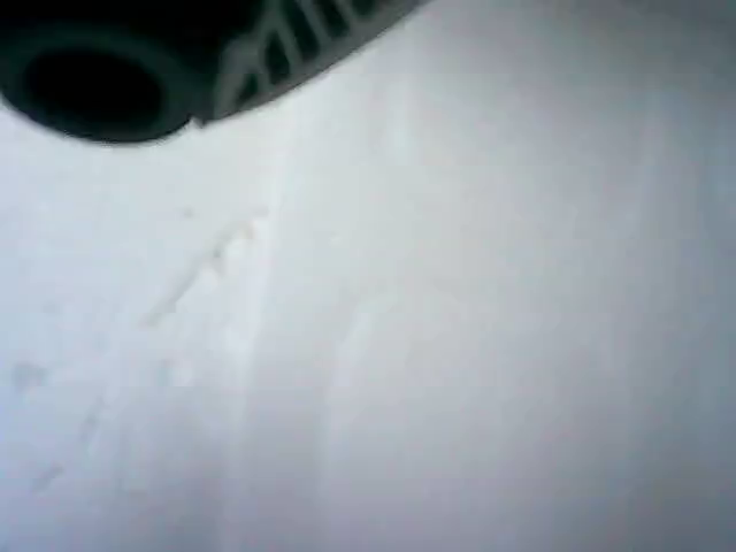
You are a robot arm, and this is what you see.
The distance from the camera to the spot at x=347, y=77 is 19.6 cm.
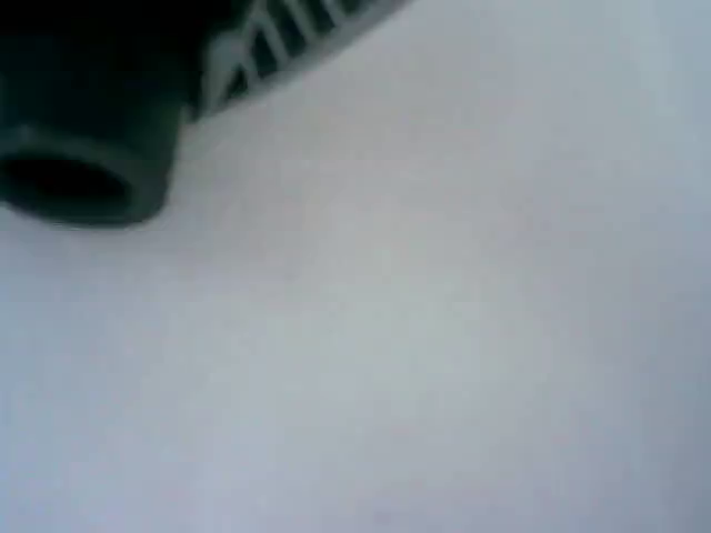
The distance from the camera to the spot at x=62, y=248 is 16.5 cm.
